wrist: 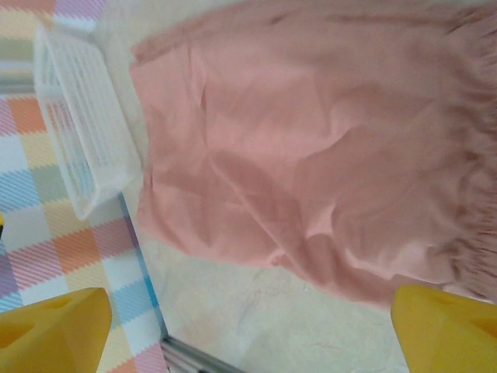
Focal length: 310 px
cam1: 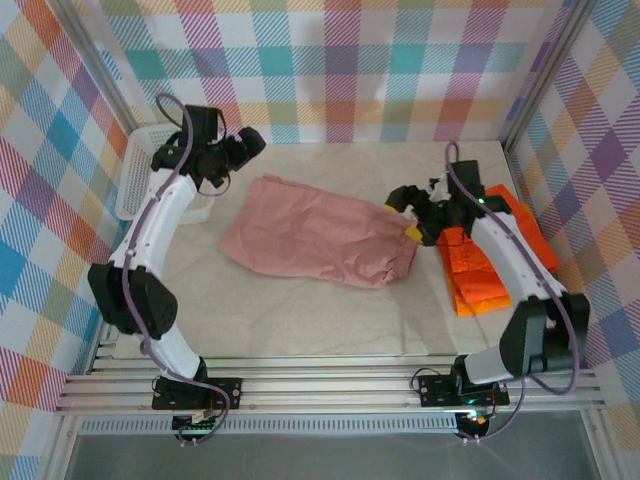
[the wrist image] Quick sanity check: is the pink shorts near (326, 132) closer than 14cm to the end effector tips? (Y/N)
N

